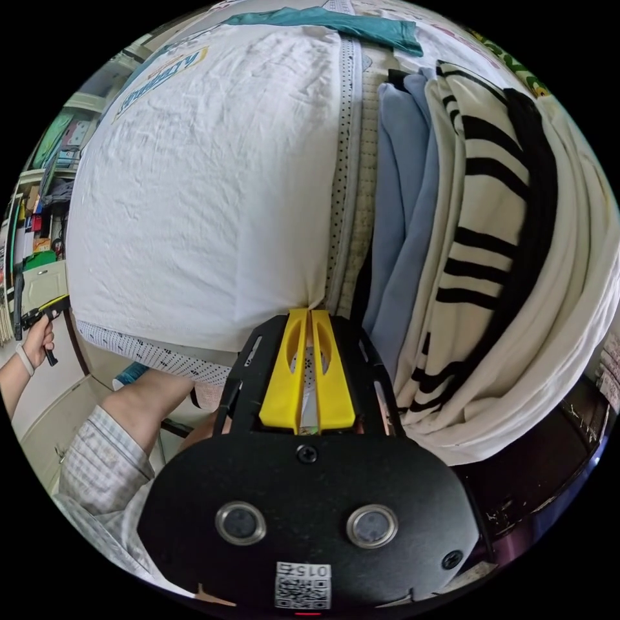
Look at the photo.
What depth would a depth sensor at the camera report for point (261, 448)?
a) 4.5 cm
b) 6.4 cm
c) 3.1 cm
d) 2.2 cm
a) 4.5 cm
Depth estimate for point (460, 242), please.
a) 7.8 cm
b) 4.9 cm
a) 7.8 cm
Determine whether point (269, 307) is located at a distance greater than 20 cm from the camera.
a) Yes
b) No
b) No
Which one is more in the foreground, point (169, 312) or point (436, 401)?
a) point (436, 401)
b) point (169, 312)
a) point (436, 401)
